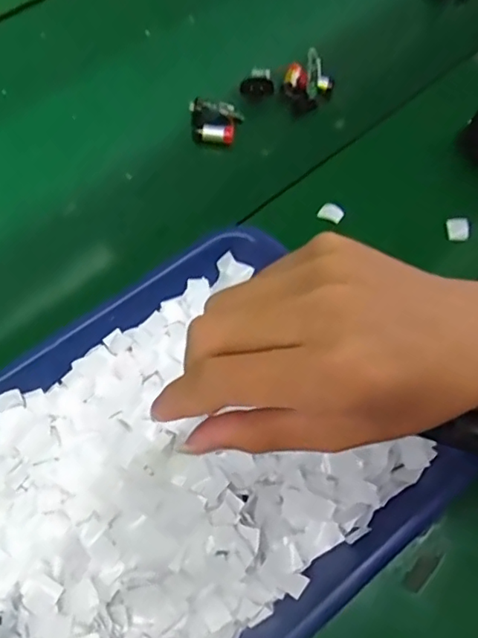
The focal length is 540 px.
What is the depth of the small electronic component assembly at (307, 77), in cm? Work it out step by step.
Edge pixels: (289, 63), (316, 108)
Real size ≈ 5.1 cm
Apparent size = √((316 − 289)² + (108 − 63)²) = 52 px
Distance from the camera = focal length × real size / apparent size = 540 × 5.1 / 52 = 53.0 cm
